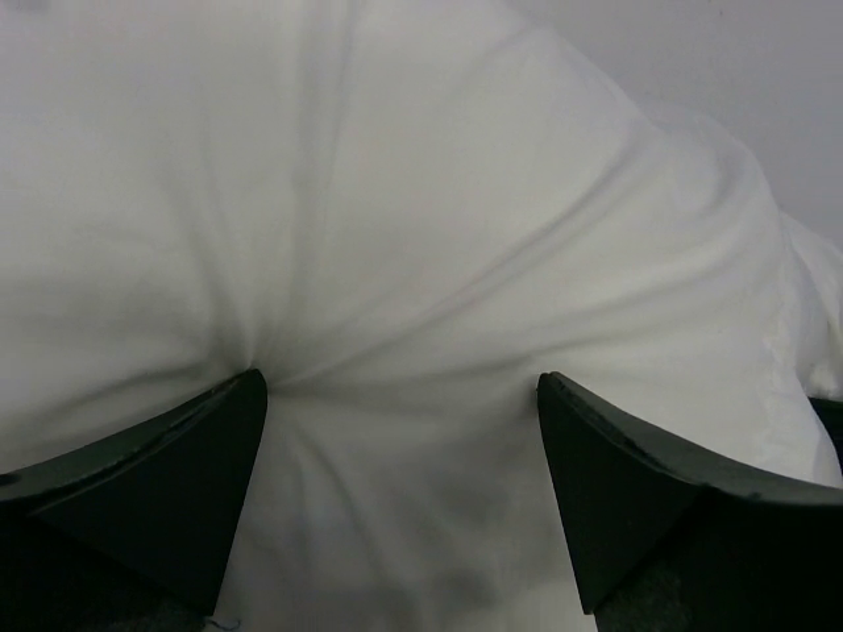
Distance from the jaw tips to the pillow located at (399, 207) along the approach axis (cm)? 4.1
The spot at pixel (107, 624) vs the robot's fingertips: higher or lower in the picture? Lower.
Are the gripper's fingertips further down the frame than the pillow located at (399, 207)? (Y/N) Y.
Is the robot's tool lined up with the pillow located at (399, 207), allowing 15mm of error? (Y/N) N.
